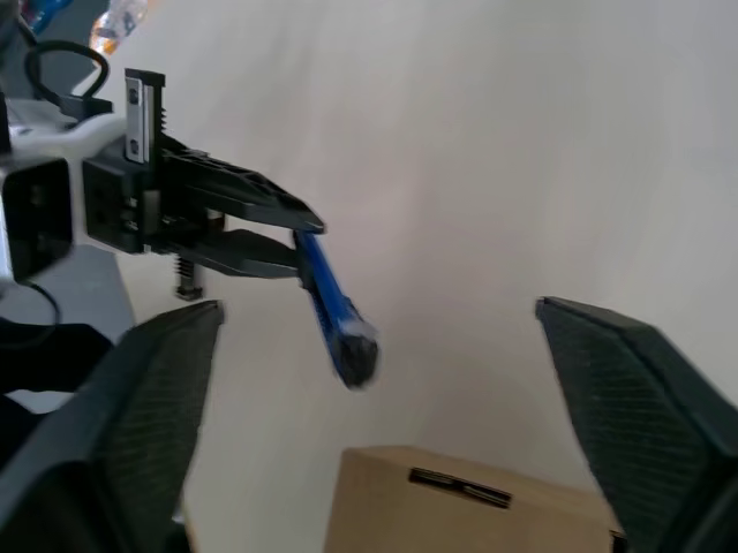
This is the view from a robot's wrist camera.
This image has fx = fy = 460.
Input: In terms of depth, which comes first from the camera: the spot at column 31, row 163 or the spot at column 641, row 330?
Output: The nearer one is the spot at column 641, row 330.
Input: Report the depth value at the spot at column 190, row 404. I need it in cm.
Output: Close to 8 cm.
Input: What's the distance to the spot at column 193, row 350 from the camera position? I need it in cm.
Output: The spot at column 193, row 350 sits about 8 cm away.
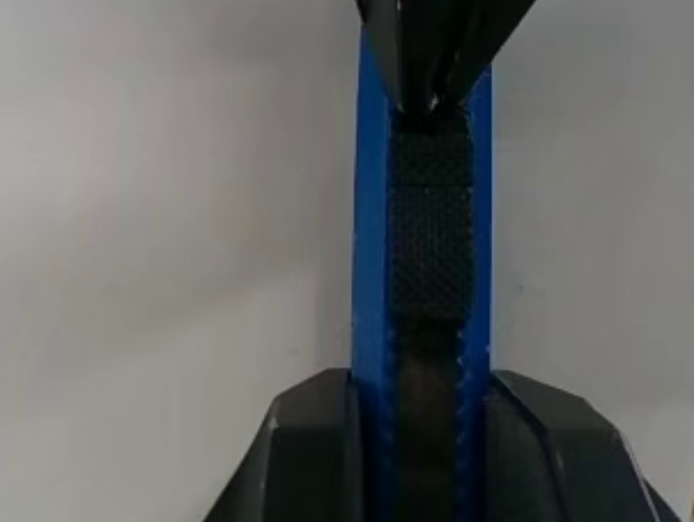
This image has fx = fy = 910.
Input: In terms of depth, which comes first from the camera: the spot at column 306, row 79 or the spot at column 258, row 474?
Output: The nearer one is the spot at column 258, row 474.
Input: Report the depth value at the spot at column 79, row 95. I need it in cm.
Output: Close to 11 cm.
Input: What's the distance to the spot at column 373, row 385 from the camera position? I need it in cm.
Output: The spot at column 373, row 385 sits about 9 cm away.
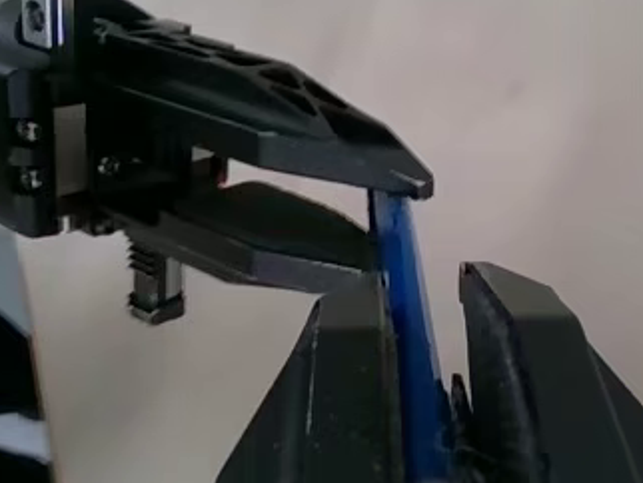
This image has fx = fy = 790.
Input: In terms of depth, which comes first from the camera: the spot at column 506, row 444 or the spot at column 414, row 168?
Output: The nearer one is the spot at column 506, row 444.
Input: Report the depth value at the spot at column 140, row 96. I need it in cm.
Output: Close to 17 cm.
Input: What's the distance to the spot at column 150, row 296 from the camera position? I need it in cm.
Output: The spot at column 150, row 296 sits about 19 cm away.
